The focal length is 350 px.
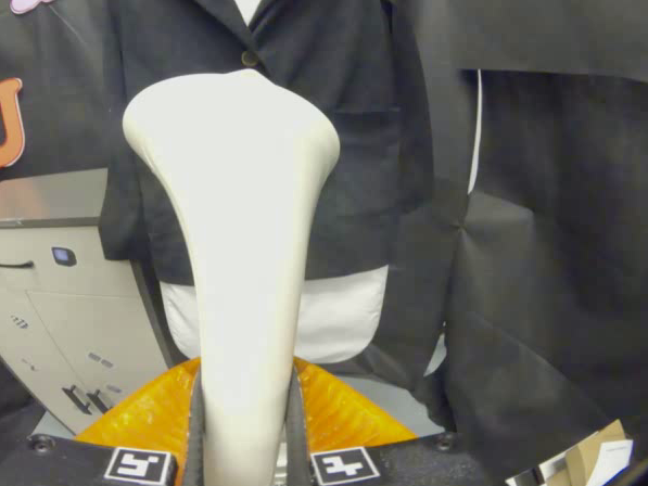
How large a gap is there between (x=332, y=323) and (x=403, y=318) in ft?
2.215

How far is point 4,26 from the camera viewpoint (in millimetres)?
475

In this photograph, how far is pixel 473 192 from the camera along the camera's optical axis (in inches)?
36.50

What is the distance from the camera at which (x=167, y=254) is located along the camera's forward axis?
0.436 m

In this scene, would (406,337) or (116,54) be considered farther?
(406,337)

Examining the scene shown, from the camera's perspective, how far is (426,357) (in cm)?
119.0

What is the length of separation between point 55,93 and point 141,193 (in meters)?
0.680

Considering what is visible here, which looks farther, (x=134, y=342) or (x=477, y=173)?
(x=477, y=173)

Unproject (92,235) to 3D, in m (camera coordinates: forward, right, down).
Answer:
(0.435, -0.337, -0.007)

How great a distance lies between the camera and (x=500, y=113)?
0.757 meters

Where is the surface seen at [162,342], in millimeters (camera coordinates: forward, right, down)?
(575, -289, 218)

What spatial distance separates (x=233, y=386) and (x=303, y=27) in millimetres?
445

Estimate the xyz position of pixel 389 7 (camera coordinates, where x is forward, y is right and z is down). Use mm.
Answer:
(372, 114, -366)

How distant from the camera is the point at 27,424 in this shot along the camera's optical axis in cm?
91.6

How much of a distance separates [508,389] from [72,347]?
114.9cm

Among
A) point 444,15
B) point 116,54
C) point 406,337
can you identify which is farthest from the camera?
point 406,337

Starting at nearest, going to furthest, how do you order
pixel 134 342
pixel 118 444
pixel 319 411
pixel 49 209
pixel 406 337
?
pixel 118 444 → pixel 319 411 → pixel 49 209 → pixel 134 342 → pixel 406 337

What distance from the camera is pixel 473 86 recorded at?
0.800 metres

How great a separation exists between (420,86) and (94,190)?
583mm

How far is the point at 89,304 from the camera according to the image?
1.668ft

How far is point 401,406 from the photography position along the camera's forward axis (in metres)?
1.224

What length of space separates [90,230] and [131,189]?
0.109 meters
